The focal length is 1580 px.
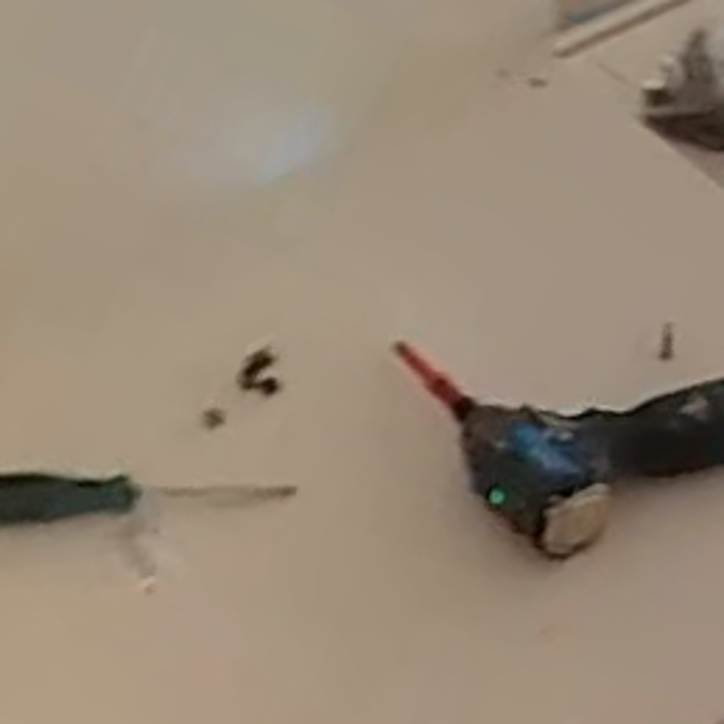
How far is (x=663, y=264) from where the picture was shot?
3.803 feet

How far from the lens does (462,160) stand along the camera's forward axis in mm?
1209

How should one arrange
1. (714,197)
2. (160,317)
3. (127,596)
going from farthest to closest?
(714,197) > (160,317) > (127,596)

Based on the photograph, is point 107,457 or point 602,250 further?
point 602,250

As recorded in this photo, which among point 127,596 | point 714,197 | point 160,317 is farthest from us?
point 714,197

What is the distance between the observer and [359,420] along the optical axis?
3.548 feet

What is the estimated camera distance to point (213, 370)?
3.641ft

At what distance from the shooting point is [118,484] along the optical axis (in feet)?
3.43

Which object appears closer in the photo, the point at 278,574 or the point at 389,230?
the point at 278,574

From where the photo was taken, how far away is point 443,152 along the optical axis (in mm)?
1202

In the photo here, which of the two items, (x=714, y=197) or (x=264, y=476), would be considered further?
(x=714, y=197)

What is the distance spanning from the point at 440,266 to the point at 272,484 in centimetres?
20.8

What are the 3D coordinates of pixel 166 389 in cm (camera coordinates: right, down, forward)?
(-13.2, 1.9, 108.8)

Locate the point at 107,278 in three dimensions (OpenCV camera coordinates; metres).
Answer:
(-0.172, -0.056, 1.098)

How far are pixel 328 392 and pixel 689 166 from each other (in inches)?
15.41

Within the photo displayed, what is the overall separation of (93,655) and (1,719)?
2.52 inches

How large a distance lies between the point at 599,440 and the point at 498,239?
20.6 centimetres

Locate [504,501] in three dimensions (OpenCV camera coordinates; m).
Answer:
(0.090, 0.088, 0.996)

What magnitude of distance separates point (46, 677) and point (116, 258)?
29.8 cm

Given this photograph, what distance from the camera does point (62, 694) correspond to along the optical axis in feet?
3.13

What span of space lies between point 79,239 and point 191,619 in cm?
27.6

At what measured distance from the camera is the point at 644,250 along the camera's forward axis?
116.6 cm

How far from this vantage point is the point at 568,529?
986mm
